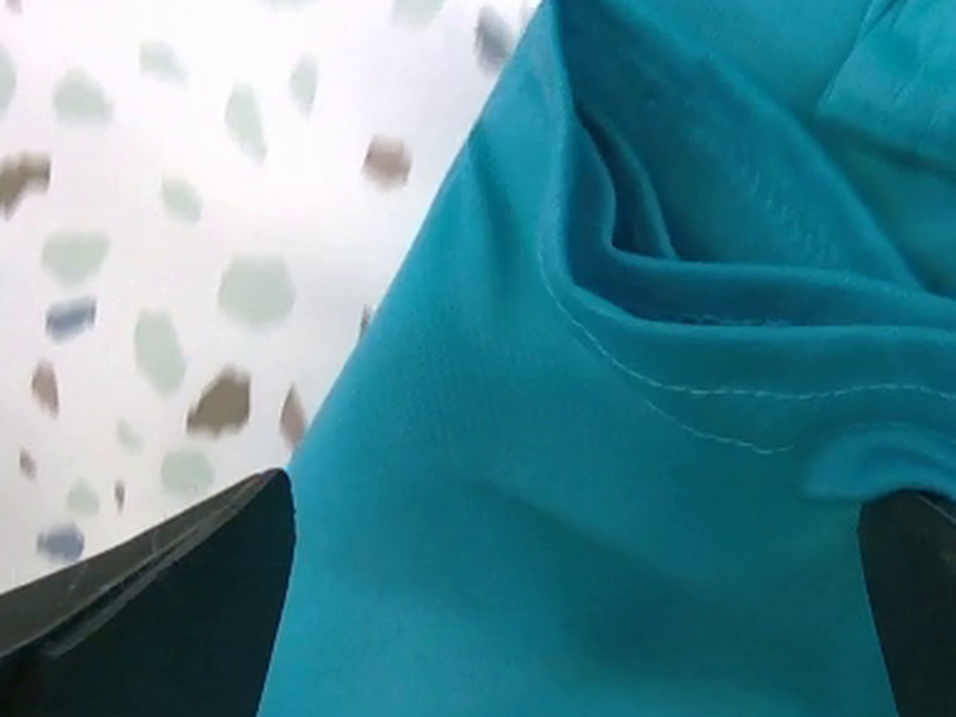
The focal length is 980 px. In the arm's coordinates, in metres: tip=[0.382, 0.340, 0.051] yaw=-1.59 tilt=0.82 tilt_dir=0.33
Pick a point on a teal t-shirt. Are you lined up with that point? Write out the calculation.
Teal t-shirt: pixel (591, 593)
Going straight down, the gripper lands at: (601, 481)
Offset right in the image: about -0.004 m
Offset up in the image: about -0.021 m
Image right, in the arm's axes = (cos(yaw), sin(yaw)) = (cos(-1.59), sin(-1.59)) = (-0.019, -1.000)
Image up, in the arm's axes = (-sin(yaw), cos(yaw)) = (1.000, -0.019)
Move = offset right * image right + offset up * image up = -0.004 * (-0.019, -1.000) + (-0.021) * (1.000, -0.019) = (-0.021, 0.004) m
Target = tip + move = (0.382, 0.340) + (-0.021, 0.004) = (0.361, 0.344) m
Distance to move = sqrt((-0.021)^2 + 0.004^2) = 0.021 m
Lined up (within 0.02 m)? 0.021 >= 0.02, so no
